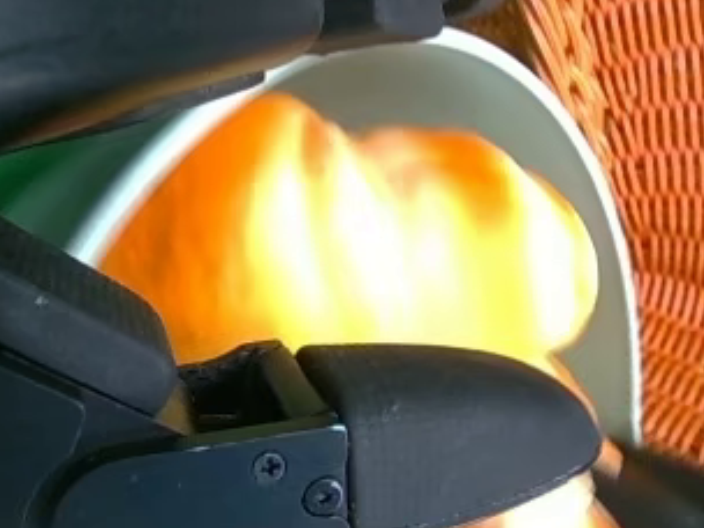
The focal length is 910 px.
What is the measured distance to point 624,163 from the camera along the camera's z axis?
40.7 centimetres

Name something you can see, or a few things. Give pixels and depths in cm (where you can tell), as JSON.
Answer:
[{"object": "basket", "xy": [675, 17], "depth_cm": 37.1}, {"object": "long roll", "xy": [353, 239]}]

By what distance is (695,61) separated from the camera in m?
0.375

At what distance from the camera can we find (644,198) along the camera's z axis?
40.9 cm

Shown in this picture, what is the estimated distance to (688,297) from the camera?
16.33 inches

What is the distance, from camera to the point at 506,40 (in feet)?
0.783

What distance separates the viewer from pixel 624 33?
14.96 inches

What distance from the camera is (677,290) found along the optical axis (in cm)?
41.9

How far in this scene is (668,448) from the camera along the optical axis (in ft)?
1.211
